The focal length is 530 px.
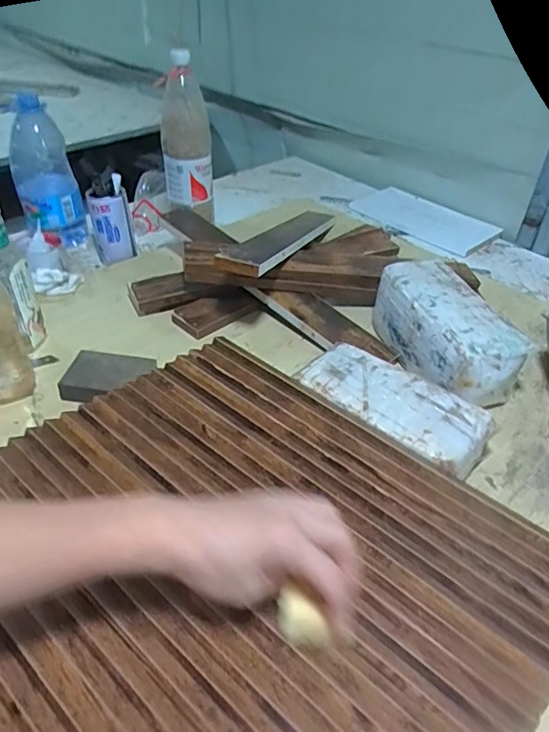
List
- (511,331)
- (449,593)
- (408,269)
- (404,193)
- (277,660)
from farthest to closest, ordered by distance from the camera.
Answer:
(404,193) > (408,269) > (511,331) > (449,593) > (277,660)

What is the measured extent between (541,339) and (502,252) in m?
0.307

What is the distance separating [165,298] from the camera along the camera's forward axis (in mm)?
780

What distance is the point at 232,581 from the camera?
34.2 cm

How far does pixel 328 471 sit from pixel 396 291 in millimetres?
300

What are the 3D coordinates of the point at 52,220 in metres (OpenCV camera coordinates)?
(-0.383, -0.251, 0.907)

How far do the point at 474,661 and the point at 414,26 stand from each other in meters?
1.158

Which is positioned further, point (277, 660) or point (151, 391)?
point (151, 391)

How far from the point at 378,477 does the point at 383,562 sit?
90 millimetres

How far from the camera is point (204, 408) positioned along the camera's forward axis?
0.561 m

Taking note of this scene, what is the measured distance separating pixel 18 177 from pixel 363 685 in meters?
0.867

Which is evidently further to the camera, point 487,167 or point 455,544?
point 487,167

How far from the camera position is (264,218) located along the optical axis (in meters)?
1.084

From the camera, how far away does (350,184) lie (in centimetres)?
126.7

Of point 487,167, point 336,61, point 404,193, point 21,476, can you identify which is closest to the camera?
point 21,476

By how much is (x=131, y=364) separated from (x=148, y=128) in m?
1.042

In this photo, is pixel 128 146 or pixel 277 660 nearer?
pixel 277 660

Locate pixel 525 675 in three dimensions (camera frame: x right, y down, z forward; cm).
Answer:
(17.7, 21.8, 37.1)

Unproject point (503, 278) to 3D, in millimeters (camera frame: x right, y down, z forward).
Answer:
(411, -156, 946)

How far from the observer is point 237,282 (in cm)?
76.3

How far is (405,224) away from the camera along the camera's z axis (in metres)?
1.095

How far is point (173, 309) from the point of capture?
2.562 feet

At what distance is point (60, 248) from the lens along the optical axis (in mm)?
849
